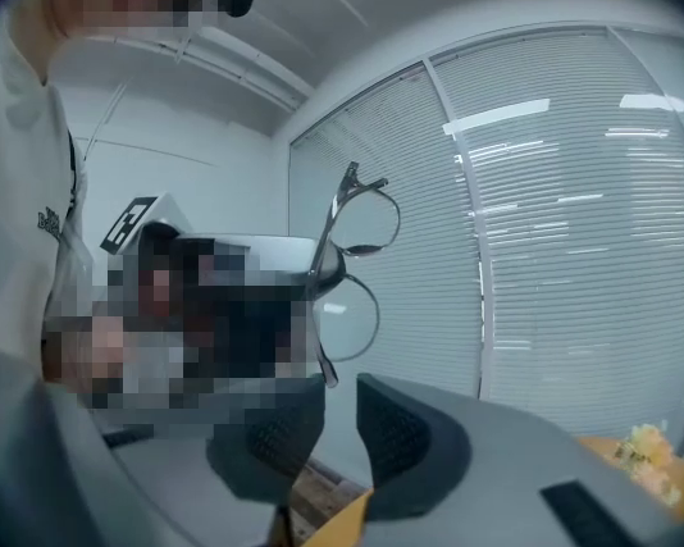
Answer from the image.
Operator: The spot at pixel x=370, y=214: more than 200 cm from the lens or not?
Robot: no
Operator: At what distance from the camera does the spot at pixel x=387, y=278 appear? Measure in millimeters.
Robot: 822 mm
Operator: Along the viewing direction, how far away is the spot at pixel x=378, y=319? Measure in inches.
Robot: 33.1 in
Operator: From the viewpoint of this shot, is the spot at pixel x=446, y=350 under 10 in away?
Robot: no
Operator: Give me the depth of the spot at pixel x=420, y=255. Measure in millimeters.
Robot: 737 mm
